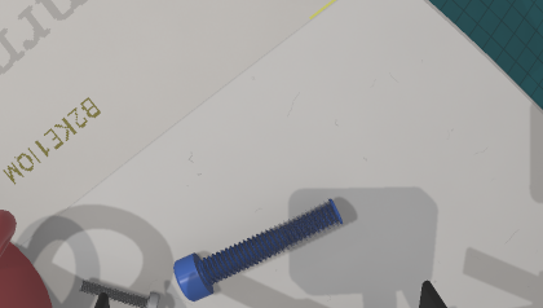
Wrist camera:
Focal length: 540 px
The bolt at pixel (x=248, y=251) sits 211 millimetres from the camera.
The real-world distance between the bolt at pixel (x=248, y=251) and the point at (x=524, y=137) is approximately 133 millimetres.
The distance from the camera to the point at (x=524, y=137) is 228 millimetres.
From the viewpoint of this photo, the point at (x=54, y=171) is 204 millimetres away.
distance from the point at (x=170, y=16) to the point at (x=54, y=171) is roughly 77 millimetres
